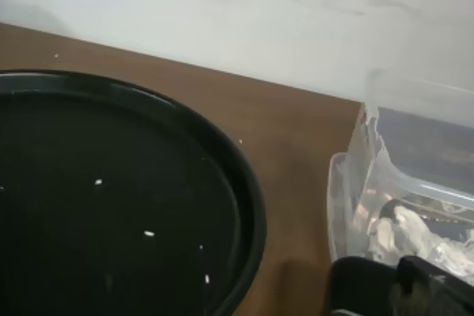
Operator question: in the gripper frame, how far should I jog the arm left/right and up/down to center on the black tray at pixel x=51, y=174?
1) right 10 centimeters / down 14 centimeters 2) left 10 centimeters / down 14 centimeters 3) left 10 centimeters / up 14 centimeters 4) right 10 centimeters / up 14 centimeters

2

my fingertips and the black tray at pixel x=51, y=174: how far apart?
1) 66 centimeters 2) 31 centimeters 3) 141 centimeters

2

